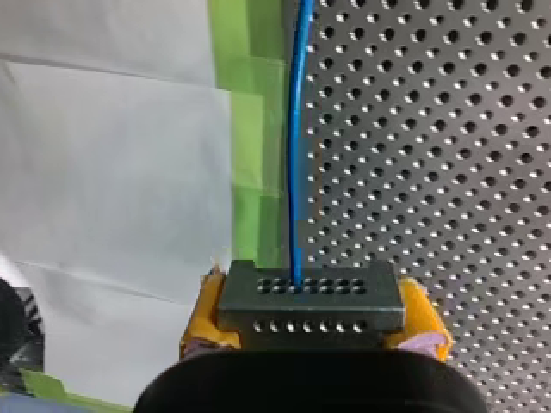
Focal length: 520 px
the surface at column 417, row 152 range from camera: 372 mm
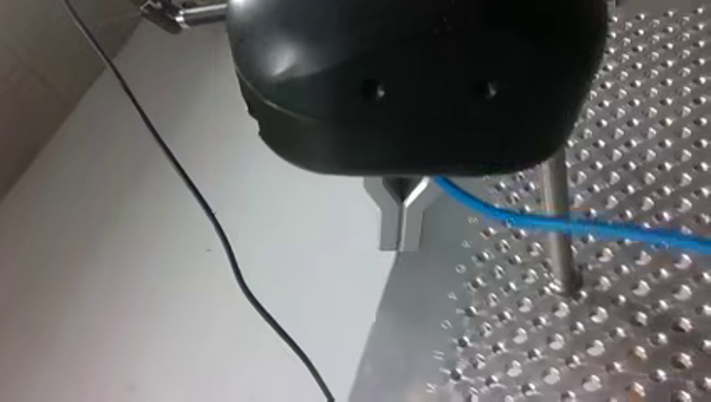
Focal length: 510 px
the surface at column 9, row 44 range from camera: 1758 mm
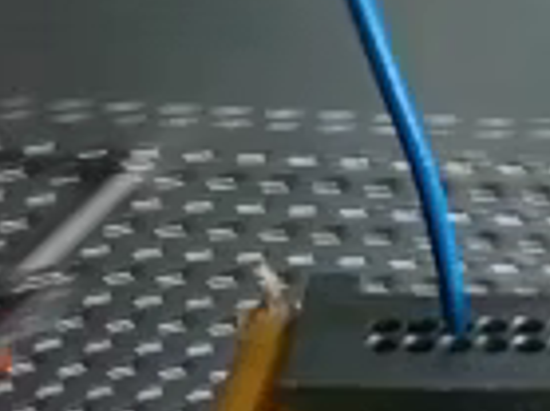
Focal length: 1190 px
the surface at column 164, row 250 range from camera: 478 mm
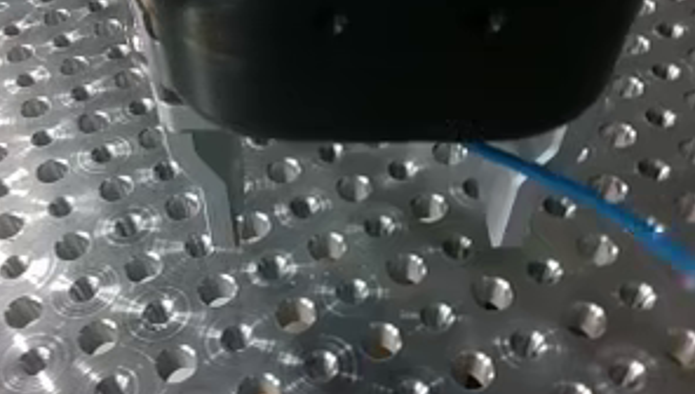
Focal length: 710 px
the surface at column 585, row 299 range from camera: 164 mm
